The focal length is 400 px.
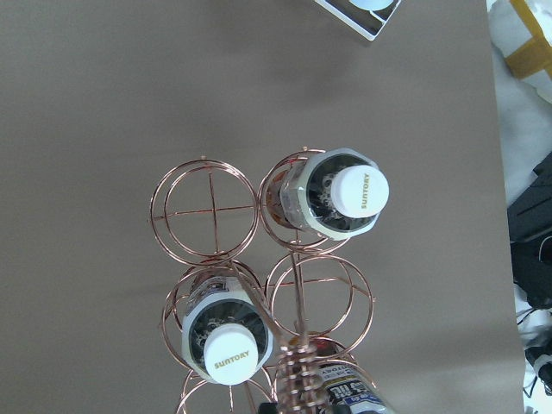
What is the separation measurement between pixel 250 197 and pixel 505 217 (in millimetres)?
365

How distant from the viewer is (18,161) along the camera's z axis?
1.737ft

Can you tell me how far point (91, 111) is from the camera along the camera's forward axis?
21.06 inches

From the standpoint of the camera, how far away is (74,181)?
0.534 metres

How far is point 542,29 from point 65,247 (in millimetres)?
722

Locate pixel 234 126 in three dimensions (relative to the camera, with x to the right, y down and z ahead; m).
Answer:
(-0.058, -0.113, 0.547)

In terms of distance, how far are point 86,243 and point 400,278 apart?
17.02 inches

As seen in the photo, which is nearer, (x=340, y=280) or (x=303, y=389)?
(x=303, y=389)

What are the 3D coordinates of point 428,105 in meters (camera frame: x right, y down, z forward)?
(0.213, -0.146, 0.564)

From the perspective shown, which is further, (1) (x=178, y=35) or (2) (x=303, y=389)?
(1) (x=178, y=35)

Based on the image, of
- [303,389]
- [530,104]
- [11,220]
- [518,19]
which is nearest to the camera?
[303,389]

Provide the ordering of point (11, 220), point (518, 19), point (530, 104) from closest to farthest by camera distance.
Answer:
point (11, 220) < point (518, 19) < point (530, 104)

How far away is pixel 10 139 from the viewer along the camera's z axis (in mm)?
528

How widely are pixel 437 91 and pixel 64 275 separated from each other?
57.1cm

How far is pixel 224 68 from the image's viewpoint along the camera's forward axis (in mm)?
546

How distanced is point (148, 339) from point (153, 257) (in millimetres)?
111

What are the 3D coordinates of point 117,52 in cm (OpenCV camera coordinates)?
(-21.2, -21.0, 53.6)

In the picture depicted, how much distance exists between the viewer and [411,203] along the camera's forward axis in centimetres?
56.4

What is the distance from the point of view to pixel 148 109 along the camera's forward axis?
0.540 metres

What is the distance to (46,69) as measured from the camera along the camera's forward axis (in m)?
0.530

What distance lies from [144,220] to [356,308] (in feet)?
1.037

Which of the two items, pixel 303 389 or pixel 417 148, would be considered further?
pixel 417 148

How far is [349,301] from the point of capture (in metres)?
0.558
